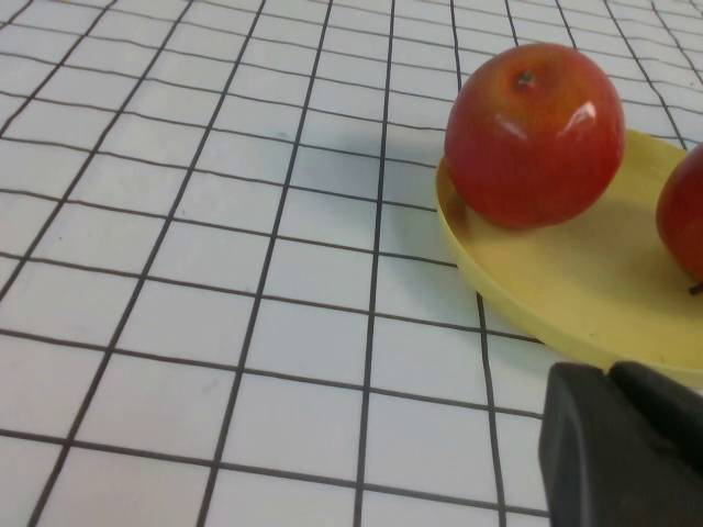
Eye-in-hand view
Query: From where the camera stands, is the apple at pixel column 535, row 120 or pixel column 263, row 428 closer?
Result: pixel column 263, row 428
Query: Which object has the greater depth, pixel column 287, row 76 or the yellow plate at pixel column 571, row 288?
Result: pixel column 287, row 76
Query: Relative to the camera, is pixel column 193, row 436 farther off than pixel column 506, row 336? True or false?
Result: false
Query: Please estimate how far the apple at pixel column 535, row 120 lies from the yellow plate at pixel column 571, row 288. Use cm.
Result: 8.1 cm
Query: how far away is pixel column 77, row 388 from pixel column 532, row 370
Use cm.
Result: 17.4 cm
Query: What's the depth to pixel column 77, row 388, in cm?
Result: 23.7 cm
Query: Give me the depth of pixel column 532, row 370. Use cm.
Result: 27.1 cm
